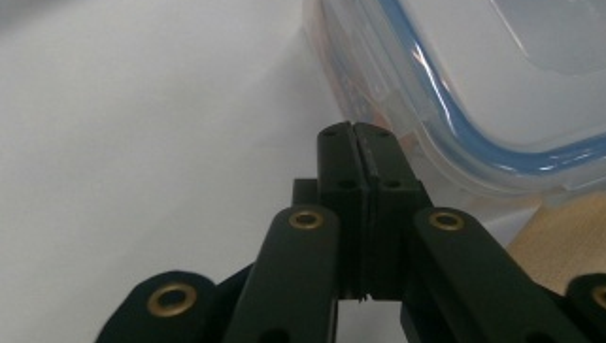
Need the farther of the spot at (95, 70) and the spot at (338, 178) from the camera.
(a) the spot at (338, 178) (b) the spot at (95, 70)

(b) the spot at (95, 70)

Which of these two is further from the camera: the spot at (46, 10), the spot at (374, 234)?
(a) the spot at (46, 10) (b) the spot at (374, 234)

(a) the spot at (46, 10)

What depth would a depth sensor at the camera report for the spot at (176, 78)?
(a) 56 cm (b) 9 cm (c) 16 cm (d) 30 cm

(c) 16 cm

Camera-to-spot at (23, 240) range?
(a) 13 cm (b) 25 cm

(a) 13 cm

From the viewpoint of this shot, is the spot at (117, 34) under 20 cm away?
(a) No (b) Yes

(b) Yes

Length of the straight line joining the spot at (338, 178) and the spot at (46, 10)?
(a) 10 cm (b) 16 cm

(b) 16 cm

